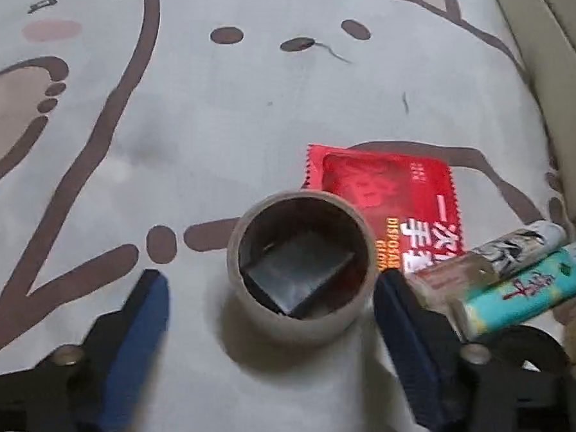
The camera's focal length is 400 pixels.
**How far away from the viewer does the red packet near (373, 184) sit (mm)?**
155 mm

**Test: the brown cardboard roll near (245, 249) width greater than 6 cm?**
no

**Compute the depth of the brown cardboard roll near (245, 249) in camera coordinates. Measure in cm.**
11 cm

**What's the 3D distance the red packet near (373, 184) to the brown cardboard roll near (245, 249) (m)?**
0.07 m

